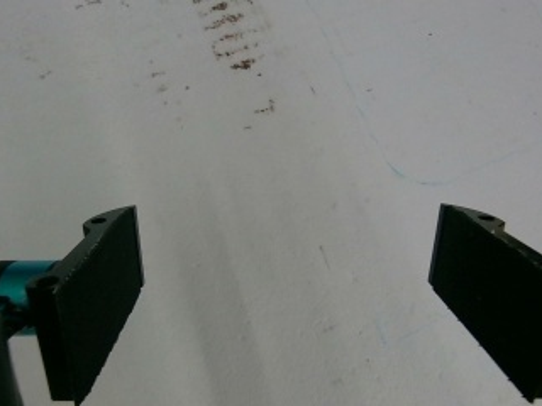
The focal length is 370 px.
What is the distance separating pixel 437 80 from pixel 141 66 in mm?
201

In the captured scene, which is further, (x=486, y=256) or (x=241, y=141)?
(x=241, y=141)

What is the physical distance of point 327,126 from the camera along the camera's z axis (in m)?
0.24

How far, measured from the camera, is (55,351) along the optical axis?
2.41 inches

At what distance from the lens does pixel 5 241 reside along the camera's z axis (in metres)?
0.18

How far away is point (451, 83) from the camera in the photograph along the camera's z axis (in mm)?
267

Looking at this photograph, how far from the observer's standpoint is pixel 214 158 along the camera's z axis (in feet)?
0.71

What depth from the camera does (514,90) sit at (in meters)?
0.28

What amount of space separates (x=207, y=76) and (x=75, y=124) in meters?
0.08

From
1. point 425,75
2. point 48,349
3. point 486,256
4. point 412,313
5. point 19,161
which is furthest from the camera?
point 425,75

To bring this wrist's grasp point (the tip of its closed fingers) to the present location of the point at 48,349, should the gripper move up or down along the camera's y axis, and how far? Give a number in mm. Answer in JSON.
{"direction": "down", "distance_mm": 17}

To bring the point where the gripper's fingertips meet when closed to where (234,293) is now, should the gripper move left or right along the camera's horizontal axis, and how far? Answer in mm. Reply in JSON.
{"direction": "left", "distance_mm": 21}

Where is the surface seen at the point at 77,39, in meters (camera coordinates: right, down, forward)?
(-0.119, -0.101, 0.217)

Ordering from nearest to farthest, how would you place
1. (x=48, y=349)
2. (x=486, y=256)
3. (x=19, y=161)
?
1. (x=48, y=349)
2. (x=486, y=256)
3. (x=19, y=161)

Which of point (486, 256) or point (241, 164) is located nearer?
point (486, 256)

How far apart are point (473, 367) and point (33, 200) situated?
0.27 m

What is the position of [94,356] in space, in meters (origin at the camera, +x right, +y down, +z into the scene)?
(-0.036, 0.031, 0.071)

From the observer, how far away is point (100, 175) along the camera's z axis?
0.20 m

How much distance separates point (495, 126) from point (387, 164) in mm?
91

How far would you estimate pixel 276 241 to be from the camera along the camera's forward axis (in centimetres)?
21.4

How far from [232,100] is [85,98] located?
0.09 meters

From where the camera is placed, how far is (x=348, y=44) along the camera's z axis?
25.7 cm

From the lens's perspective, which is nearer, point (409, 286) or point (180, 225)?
point (180, 225)

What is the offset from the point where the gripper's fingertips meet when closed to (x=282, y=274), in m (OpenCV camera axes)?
(0.005, 0.032, 0.097)

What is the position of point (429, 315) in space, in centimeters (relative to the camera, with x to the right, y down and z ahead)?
(9.3, 6.7, 22.3)

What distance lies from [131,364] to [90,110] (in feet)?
0.47

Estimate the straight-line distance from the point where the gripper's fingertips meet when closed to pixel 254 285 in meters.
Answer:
0.10
